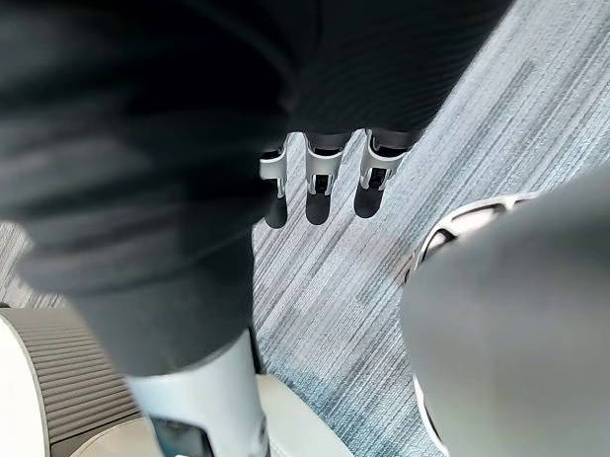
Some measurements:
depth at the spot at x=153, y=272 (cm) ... 5.1
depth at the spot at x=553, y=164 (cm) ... 50.8
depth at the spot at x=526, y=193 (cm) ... 51.1
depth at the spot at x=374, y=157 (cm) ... 13.9
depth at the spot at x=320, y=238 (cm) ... 63.4
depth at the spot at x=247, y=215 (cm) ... 6.0
